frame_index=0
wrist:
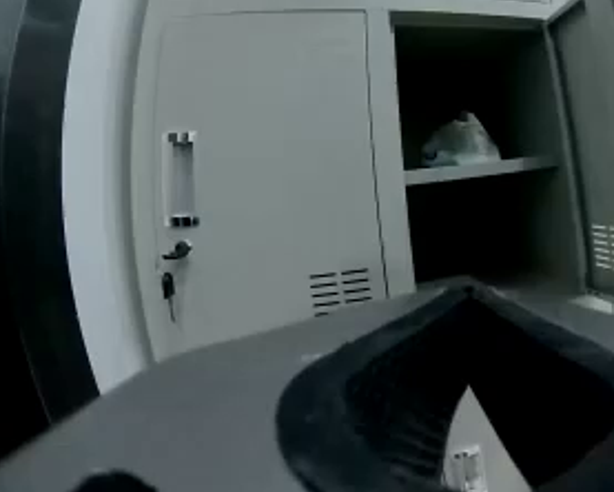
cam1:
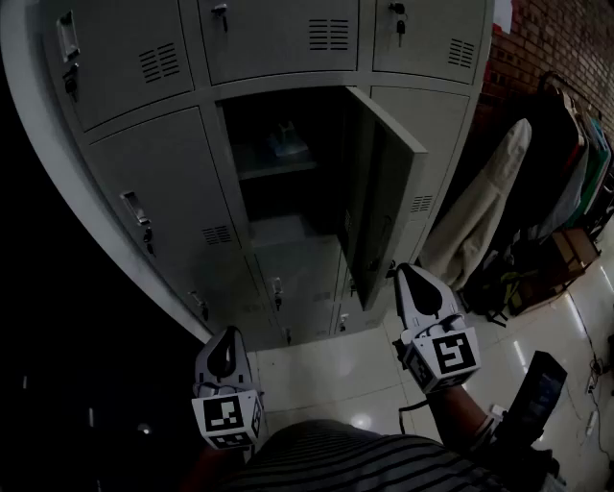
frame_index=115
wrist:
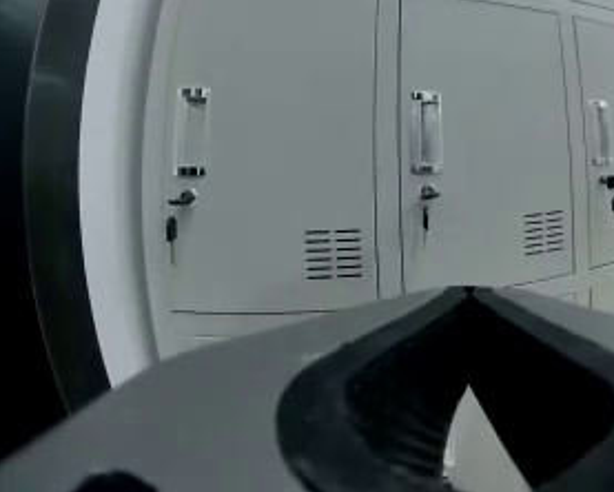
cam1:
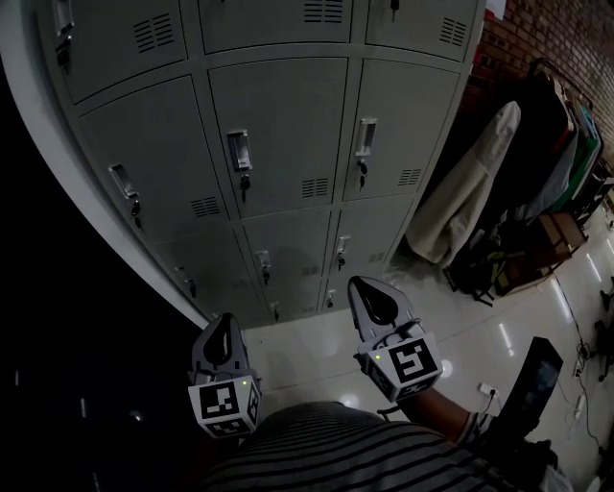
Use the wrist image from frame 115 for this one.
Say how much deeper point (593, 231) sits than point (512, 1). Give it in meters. 0.055 meters
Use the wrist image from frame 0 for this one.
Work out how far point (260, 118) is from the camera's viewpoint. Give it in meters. 0.385 meters
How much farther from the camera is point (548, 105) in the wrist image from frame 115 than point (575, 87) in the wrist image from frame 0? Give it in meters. 0.051 meters
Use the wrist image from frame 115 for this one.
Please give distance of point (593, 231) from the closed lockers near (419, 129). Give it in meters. 0.311 meters
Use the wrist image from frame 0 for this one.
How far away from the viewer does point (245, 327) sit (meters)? 0.421 meters
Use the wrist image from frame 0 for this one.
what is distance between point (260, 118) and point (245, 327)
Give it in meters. 0.234 meters
